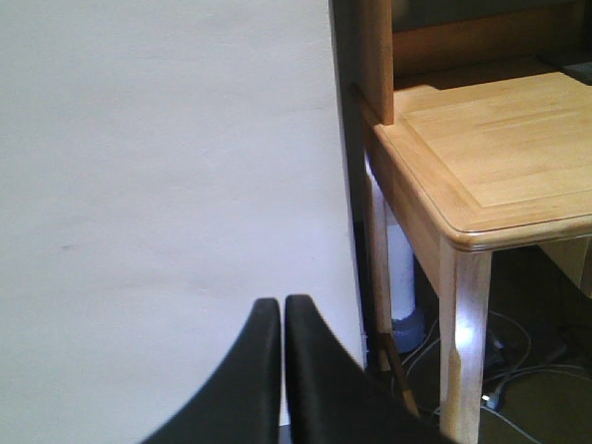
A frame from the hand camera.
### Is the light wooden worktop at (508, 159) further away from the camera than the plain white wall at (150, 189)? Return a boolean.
false

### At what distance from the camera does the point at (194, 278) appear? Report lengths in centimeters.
It's 85.0 centimeters away.

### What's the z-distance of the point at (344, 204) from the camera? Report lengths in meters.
It's 0.796 meters away.

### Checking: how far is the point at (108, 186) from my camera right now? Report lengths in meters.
0.745 meters, roughly.

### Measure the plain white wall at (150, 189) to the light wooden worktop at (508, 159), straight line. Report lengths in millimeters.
About 500 millimeters, straight-line.

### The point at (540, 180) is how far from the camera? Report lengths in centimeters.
It's about 54.6 centimeters away.

